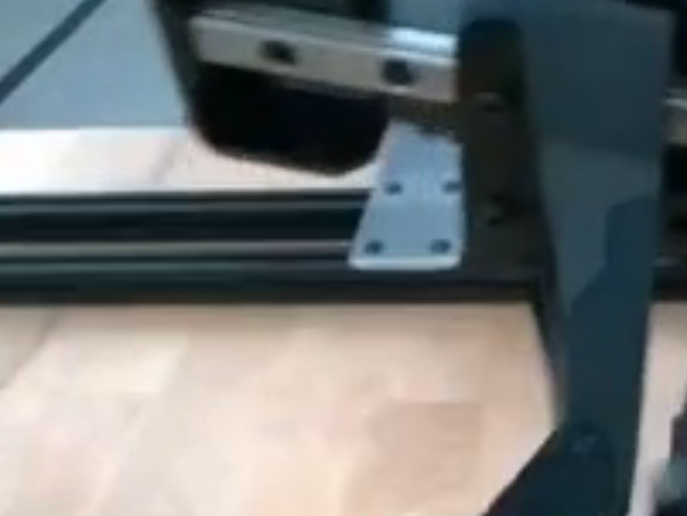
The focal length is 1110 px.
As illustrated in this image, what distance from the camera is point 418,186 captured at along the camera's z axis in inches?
21.74

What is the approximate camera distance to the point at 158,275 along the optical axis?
539 mm

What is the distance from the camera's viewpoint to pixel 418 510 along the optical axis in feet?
1.343

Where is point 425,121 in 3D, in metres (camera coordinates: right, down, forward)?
(0.014, -0.023, 0.184)

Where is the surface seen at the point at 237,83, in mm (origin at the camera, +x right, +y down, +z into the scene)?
(-17, -31, 200)

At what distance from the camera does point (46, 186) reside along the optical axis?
0.644 meters

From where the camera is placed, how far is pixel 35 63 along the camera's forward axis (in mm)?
3084

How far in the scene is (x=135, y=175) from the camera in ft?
2.095

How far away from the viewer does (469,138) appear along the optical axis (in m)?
0.166

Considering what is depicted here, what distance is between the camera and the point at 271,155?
8.23 inches

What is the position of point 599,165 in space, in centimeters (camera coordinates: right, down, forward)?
(3.4, -1.2, 14.4)

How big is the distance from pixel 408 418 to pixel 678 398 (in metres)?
0.110

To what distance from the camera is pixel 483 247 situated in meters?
0.183
